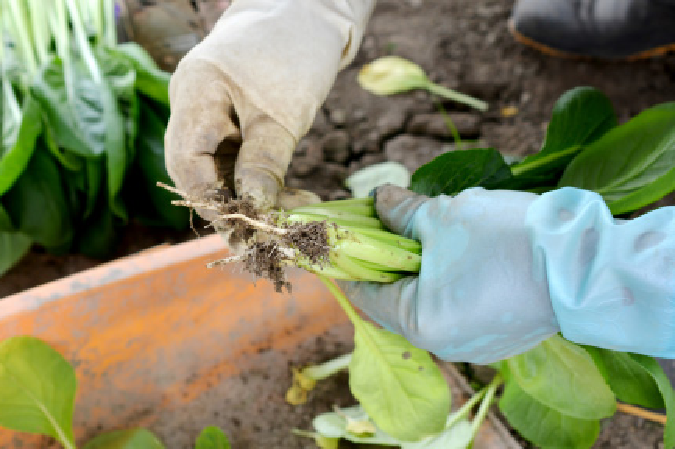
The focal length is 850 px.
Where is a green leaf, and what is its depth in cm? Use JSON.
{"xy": [117, 127], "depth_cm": 72.5}
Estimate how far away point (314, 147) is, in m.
0.912
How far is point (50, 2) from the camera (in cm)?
87.2
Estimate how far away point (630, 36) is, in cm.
90.1
